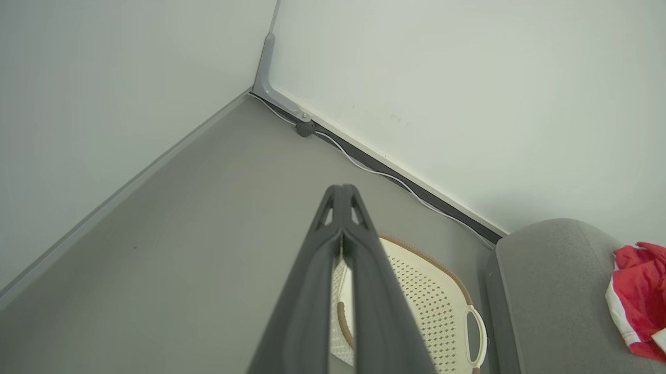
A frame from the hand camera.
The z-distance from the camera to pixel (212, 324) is 380 mm.
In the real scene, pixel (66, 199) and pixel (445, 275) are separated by 600 mm, point to point.
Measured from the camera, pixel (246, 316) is 409 mm away.
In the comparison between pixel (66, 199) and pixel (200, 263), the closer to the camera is pixel (66, 199).
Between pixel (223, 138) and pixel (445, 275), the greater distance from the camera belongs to pixel (223, 138).
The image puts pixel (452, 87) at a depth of 574 mm.
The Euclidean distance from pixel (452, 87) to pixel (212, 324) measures 654 mm.
